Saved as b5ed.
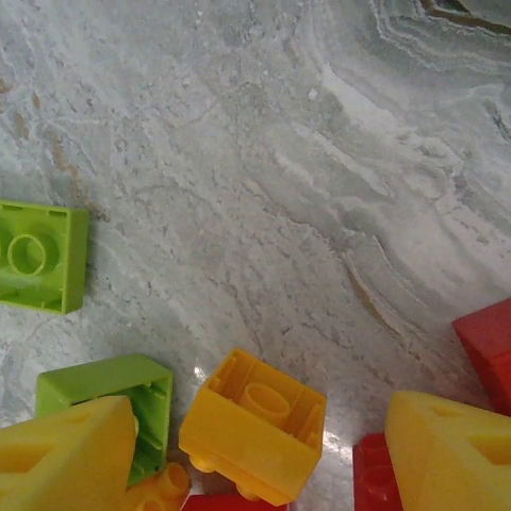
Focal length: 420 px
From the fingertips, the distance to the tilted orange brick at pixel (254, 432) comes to 0.006 m.
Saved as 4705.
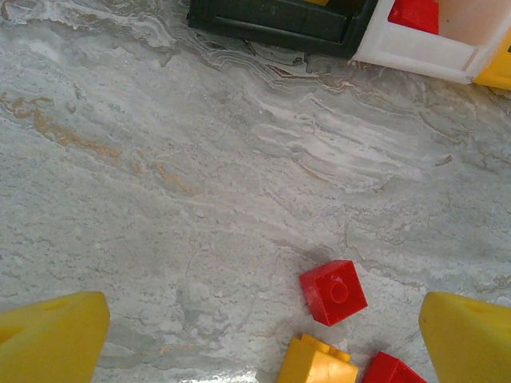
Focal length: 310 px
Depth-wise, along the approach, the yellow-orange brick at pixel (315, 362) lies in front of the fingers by 0.050 m.
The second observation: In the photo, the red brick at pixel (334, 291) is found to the right of the gripper.
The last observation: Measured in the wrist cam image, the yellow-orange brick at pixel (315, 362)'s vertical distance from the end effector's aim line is 0.093 m down.
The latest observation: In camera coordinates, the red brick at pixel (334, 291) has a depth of 0.200 m.
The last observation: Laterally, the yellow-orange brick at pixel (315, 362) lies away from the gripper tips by 0.030 m to the right.
